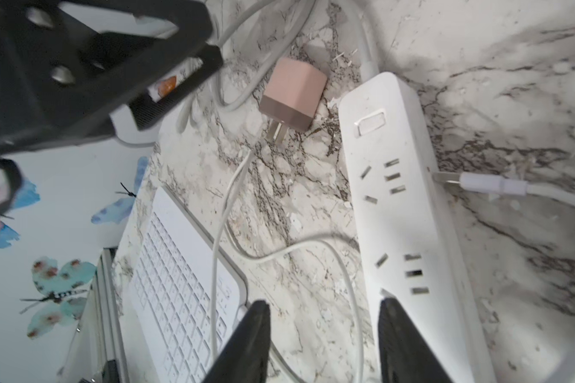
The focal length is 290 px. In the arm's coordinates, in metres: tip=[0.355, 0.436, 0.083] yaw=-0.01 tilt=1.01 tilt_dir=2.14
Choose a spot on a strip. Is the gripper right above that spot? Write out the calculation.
Strip: pixel (397, 189)
Going straight down, the gripper lands at: (411, 298)
Error right in the picture: about 0.010 m (as if seen from straight overhead; perspective puts the point's pixel left of the landing spot)
Error up in the picture: about 0.047 m
Picture right, in the arm's axes = (cos(yaw), sin(yaw)) = (cos(-0.01), sin(-0.01)) = (1.000, -0.010)
Picture up, in the arm's axes = (-sin(yaw), cos(yaw)) = (0.010, 1.000)
Move = error right * picture right + error up * picture up = 0.010 * (1.000, -0.010) + 0.047 * (0.010, 1.000) = (0.010, 0.047) m
New position = tip + move = (0.355, 0.436) + (0.010, 0.047) = (0.365, 0.483) m
Distance to move = sqrt(0.010^2 + 0.047^2) = 0.048 m
Lined up (within 0.02 m)? 0.048 >= 0.02, so no
